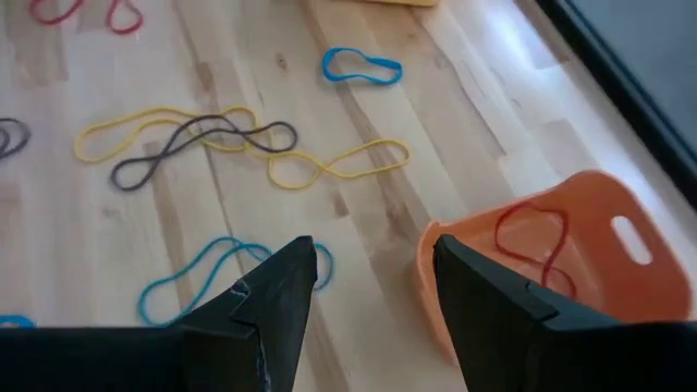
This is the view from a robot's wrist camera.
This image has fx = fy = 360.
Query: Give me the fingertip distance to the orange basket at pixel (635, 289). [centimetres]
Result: Roughly 22.0cm.
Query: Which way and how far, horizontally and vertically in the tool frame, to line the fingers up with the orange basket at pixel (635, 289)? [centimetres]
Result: Right by 17.8cm, then down by 8.4cm.
